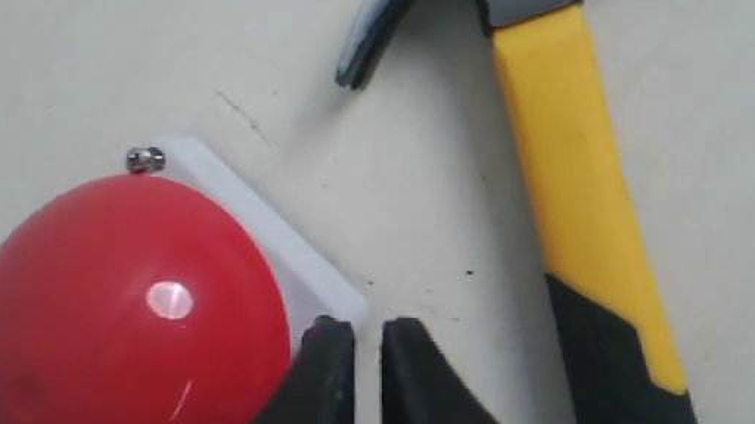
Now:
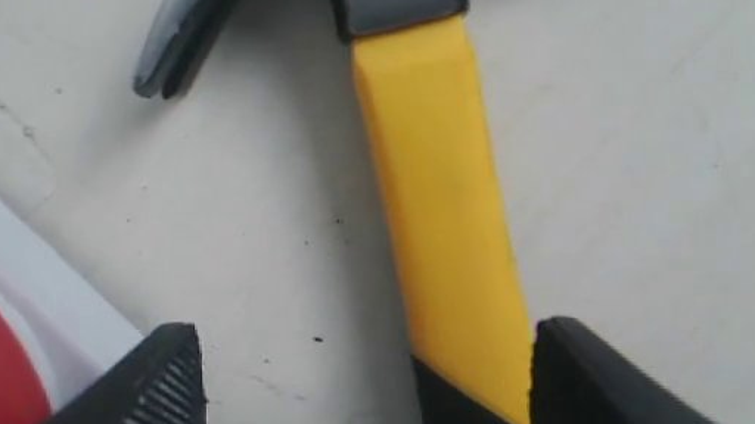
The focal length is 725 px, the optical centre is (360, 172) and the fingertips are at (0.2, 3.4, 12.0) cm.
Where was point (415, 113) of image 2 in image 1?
[543, 81]
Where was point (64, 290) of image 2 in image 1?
[285, 237]
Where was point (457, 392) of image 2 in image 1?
[584, 298]
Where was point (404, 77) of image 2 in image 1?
[534, 55]
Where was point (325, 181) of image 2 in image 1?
[472, 146]
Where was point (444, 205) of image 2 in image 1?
[567, 151]
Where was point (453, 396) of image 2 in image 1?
[580, 301]
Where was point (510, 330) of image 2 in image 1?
[627, 249]
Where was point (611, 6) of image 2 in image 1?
out of view
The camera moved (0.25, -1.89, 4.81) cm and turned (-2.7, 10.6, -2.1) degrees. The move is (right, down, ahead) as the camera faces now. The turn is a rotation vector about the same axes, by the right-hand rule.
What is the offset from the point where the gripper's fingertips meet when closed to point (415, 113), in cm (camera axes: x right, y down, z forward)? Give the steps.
Match in image 1: (543, 81)
Lens distortion: small
With the camera's turn undone = (543, 81) rotated by (2.7, -10.6, 2.1) degrees = (410, 53)
Disparity in y = 53 - 113 = -60 px
Pixels from centre = 53 - 172 = -119 px
Depth = (focal length * move down - pixels from centre * move ahead) / disparity = (725 * (-1.89) - (-119) * 4.81) / (-60) = (-1370.25 - (-572.39)) / (-60) = -797.86 / (-60) = 13.3 cm
Right of the camera = (x - centre x) * depth / focal length = (415 - 360) * 13.3 / 725 = 1.0 cm
Down from the camera = (y - centre y) * depth / focal length = (113 - 172) * 13.3 / 725 = -1.1 cm
From the fingertips = (right, down, depth) - fingertips = (1.0, -1.1, 13.3) - (0.2, 3.4, 12.0) = (0.8, -4.5, 1.3) cm
Between the fingers? no
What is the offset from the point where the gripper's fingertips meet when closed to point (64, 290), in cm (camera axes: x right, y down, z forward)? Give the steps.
Match in image 1: (285, 237)
Lens distortion: small
With the camera's turn undone = (285, 237) rotated by (2.7, -10.6, 2.1) degrees = (144, 199)
Disparity in y = 199 - 290 = -91 px
Pixels from centre = 199 - 172 = 27 px
Depth = (focal length * move down - pixels from centre * move ahead) / disparity = (725 * (-1.89) - 27 * 4.81) / (-91) = (-1370.25 - 129.87) / (-91) = -1500.12 / (-91) = 16.5 cm
Right of the camera = (x - centre x) * depth / focal length = (64 - 360) * 16.5 / 725 = -6.7 cm
Down from the camera = (y - centre y) * depth / focal length = (290 - 172) * 16.5 / 725 = 2.7 cm
From the fingertips = (right, down, depth) - fingertips = (-6.7, 2.7, 16.5) - (0.2, 3.4, 12.0) = (-6.9, -0.7, 4.5) cm
Between the fingers? no
